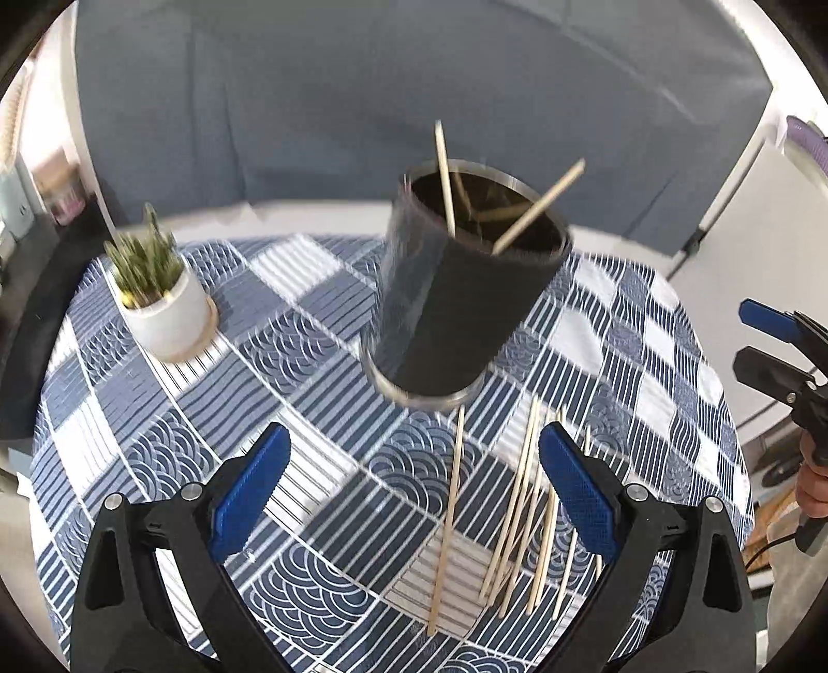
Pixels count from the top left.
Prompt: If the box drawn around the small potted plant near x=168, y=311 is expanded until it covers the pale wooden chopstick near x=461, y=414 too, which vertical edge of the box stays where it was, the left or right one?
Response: left

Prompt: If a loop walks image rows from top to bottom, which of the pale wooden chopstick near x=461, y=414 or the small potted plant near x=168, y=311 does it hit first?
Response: the small potted plant

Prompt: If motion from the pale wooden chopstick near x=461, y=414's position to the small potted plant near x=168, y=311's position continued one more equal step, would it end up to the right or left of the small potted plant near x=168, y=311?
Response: left

